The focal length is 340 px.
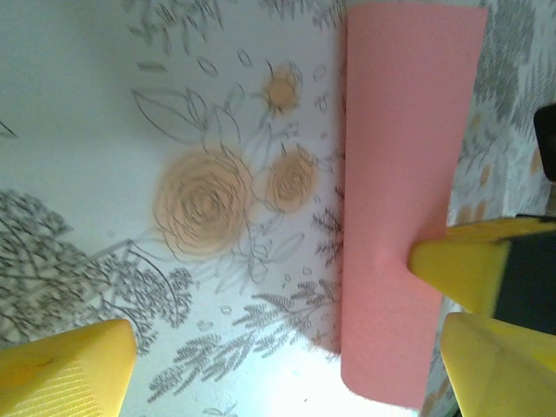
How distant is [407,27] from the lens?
5.19 inches

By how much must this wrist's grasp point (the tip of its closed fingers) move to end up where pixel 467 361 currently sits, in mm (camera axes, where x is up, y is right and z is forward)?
(-2, 43, -13)

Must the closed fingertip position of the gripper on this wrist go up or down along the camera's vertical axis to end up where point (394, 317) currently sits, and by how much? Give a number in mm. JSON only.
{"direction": "down", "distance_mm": 20}

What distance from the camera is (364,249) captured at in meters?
0.165

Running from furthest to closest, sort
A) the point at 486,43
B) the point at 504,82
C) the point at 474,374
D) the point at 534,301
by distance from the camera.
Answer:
the point at 504,82 > the point at 486,43 > the point at 534,301 > the point at 474,374

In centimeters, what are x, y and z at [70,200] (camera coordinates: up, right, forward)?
(0.2, -5.9, 9.4)

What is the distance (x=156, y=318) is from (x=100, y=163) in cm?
5.8

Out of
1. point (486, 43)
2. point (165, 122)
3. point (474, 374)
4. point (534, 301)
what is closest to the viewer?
point (474, 374)

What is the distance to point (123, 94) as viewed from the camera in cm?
9.7

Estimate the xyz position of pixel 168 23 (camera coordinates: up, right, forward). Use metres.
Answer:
(0.056, -0.034, 0.101)

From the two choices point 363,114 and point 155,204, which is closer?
point 155,204

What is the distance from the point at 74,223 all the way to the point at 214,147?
0.051 m

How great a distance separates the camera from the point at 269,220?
5.76 inches

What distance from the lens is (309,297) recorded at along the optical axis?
177mm

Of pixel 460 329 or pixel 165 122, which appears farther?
pixel 165 122

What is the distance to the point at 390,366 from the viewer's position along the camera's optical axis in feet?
0.590

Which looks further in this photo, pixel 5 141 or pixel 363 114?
pixel 363 114

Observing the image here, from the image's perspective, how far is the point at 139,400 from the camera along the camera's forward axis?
123mm

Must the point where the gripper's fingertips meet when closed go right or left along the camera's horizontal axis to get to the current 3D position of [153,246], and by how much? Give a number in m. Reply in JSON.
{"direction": "left", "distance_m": 0.045}

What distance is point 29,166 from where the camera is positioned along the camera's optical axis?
0.086 metres

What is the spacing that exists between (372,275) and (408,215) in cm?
3.5

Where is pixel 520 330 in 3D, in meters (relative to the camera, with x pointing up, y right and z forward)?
(-0.028, 0.055, 0.077)

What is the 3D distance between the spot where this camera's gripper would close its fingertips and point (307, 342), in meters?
0.100

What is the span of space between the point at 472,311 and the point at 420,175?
6.1 cm

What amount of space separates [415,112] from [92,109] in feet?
0.392

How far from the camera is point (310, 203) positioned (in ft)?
0.530
